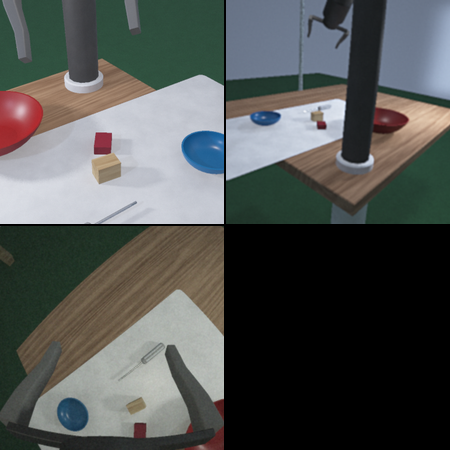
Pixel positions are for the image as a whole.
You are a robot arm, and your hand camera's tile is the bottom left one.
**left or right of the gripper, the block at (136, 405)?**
right

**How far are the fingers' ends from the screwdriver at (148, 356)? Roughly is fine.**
25 cm

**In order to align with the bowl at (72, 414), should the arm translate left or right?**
left

